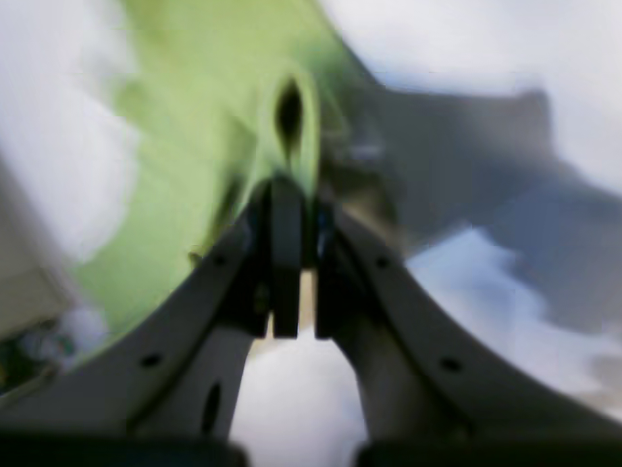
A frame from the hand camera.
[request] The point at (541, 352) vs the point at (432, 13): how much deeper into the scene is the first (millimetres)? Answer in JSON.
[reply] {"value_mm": 27}
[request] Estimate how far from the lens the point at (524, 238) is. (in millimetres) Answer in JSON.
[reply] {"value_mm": 170}
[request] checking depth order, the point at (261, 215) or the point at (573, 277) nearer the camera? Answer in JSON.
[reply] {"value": "point at (261, 215)"}
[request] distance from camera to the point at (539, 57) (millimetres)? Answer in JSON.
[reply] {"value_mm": 142}
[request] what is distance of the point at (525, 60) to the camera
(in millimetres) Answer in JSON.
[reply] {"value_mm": 145}
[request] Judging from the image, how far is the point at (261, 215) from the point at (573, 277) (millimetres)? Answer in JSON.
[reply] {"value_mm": 147}
